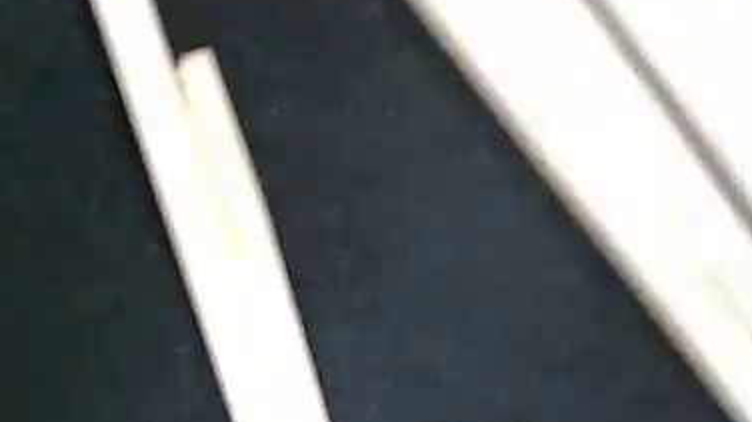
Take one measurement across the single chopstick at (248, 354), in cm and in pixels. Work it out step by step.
True span ≈ 1.3 cm
Edge pixels: (213, 366), (304, 336)
Span in the image = sqrt((304 - 213)^2 + (366 - 336)^2) = 96 px
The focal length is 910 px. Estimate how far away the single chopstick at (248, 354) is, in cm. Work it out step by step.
Depth = focal length * true span / span in the image = 910 * 1.3 / 96 = 12.3 cm
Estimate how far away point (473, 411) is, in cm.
12.3
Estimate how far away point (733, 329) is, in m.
0.119
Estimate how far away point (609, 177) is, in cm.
11.1
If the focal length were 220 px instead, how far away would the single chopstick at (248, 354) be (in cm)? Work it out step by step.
Depth = focal length * true span / span in the image = 220 * 1.3 / 96 = 3.0 cm
